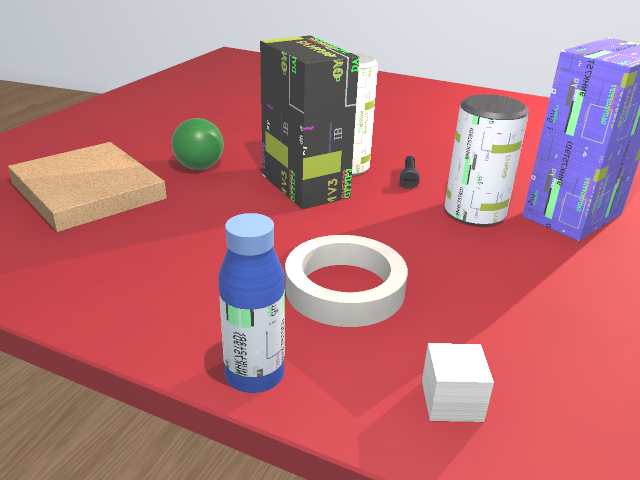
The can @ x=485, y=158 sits 59 cm from the camera.
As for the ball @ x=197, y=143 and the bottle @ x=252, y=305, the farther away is the ball.
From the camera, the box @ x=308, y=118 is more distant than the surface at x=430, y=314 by 10 cm.
